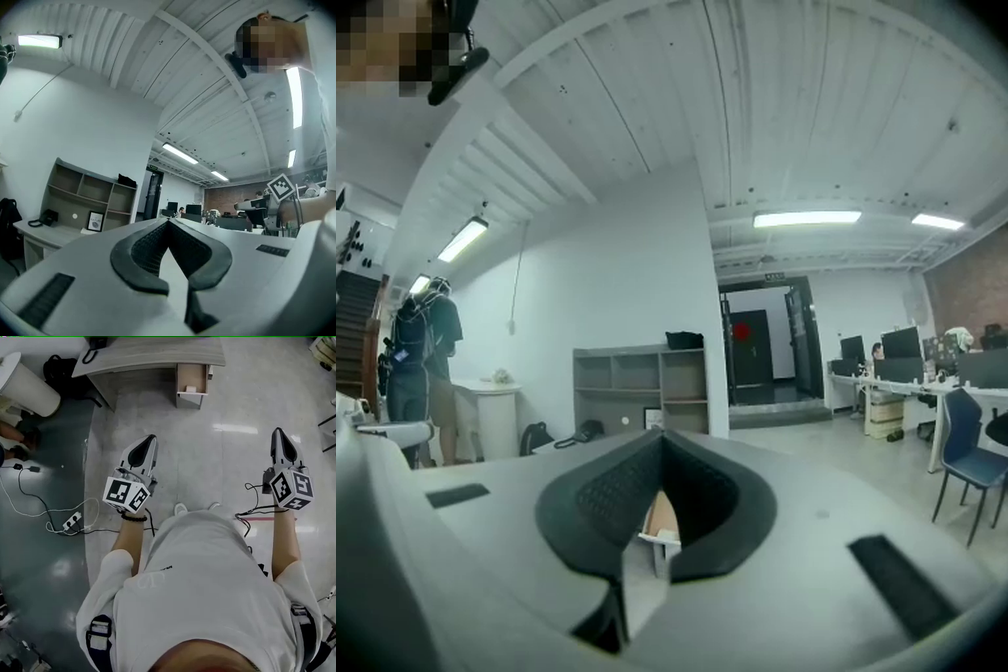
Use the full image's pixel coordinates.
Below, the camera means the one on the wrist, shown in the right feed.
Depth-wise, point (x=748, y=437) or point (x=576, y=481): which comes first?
point (x=576, y=481)
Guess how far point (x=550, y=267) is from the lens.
1.57 m
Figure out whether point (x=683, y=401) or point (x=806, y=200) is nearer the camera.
point (x=683, y=401)
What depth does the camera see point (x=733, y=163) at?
1.38 m
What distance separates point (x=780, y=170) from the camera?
1.40 m
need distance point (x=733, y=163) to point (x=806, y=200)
1.05 m
